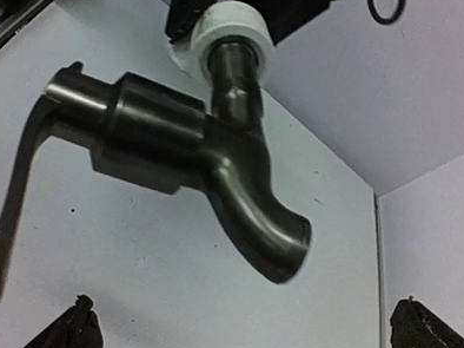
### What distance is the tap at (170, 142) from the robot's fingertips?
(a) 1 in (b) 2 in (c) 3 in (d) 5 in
b

